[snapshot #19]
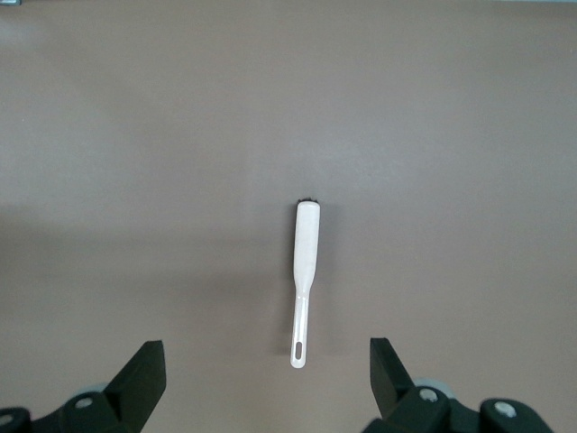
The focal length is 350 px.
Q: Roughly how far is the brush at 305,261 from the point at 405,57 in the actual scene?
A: 397 mm
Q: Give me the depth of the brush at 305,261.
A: 603 mm
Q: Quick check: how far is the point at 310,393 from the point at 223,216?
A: 375 mm
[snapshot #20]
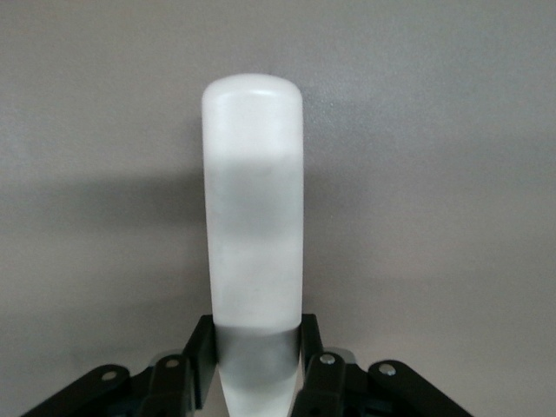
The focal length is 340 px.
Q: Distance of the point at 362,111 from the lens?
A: 171 mm
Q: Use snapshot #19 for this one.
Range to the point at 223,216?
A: 634 mm
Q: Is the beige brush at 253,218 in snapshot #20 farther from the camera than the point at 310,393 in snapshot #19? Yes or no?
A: no
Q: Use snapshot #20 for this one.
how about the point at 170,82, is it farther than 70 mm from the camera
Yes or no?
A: yes
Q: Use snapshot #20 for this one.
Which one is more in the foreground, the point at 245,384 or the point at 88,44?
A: the point at 245,384
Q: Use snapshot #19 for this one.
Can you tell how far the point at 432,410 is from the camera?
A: 98 mm
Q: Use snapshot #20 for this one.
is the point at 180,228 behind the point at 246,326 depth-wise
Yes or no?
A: yes
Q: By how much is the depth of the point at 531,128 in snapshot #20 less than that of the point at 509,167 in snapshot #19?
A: 446 mm
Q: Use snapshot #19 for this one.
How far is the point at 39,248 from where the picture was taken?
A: 643 mm
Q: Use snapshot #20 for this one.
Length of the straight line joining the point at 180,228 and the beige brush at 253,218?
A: 73 mm
